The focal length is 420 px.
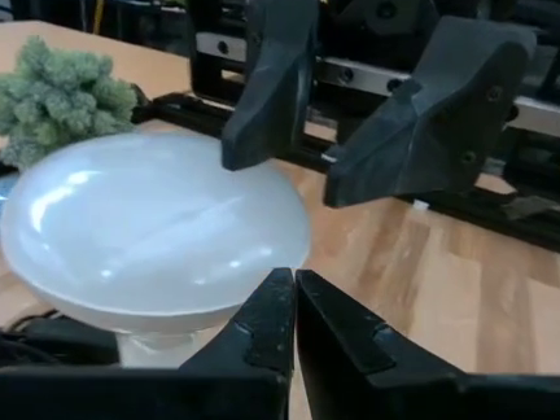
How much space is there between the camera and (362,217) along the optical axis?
48.7cm

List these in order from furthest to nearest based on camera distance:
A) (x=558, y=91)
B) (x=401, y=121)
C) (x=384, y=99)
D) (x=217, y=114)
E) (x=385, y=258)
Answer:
(x=217, y=114), (x=385, y=258), (x=384, y=99), (x=558, y=91), (x=401, y=121)

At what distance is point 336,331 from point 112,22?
100.97 inches

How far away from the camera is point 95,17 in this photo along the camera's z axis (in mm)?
2176

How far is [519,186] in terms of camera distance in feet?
0.532

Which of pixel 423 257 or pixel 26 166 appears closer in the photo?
pixel 26 166

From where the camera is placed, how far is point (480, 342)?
13.58 inches

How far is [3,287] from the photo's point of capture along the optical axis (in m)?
0.304

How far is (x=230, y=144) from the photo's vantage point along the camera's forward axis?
0.117m

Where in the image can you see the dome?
(149, 237)

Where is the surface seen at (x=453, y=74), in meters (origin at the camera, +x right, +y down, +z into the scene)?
(0.050, -0.039, 0.127)

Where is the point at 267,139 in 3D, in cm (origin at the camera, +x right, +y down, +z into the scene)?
(-0.4, -2.3, 13.8)

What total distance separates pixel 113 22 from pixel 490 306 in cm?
241.2

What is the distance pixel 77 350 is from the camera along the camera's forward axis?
23.8 centimetres

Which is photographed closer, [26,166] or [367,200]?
[367,200]

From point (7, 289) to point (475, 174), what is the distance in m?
0.323

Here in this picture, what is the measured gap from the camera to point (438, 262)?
1.424ft
